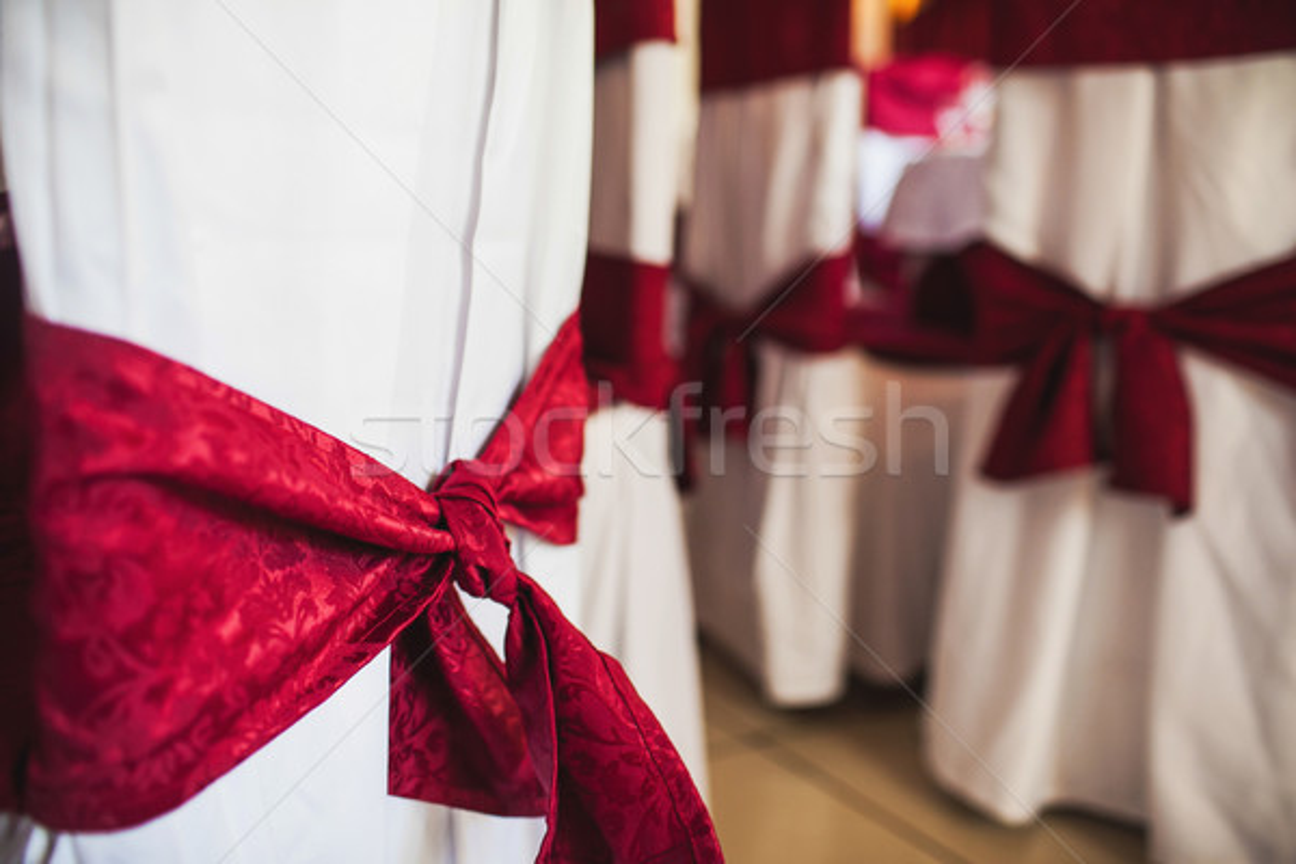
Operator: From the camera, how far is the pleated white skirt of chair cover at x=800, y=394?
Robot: 1.51 m
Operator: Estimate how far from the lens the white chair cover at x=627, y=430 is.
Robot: 1.11 m
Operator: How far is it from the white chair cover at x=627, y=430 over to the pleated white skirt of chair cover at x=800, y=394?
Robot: 0.46 m
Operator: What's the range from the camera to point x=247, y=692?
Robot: 0.75 m
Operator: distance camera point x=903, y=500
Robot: 1.65 m
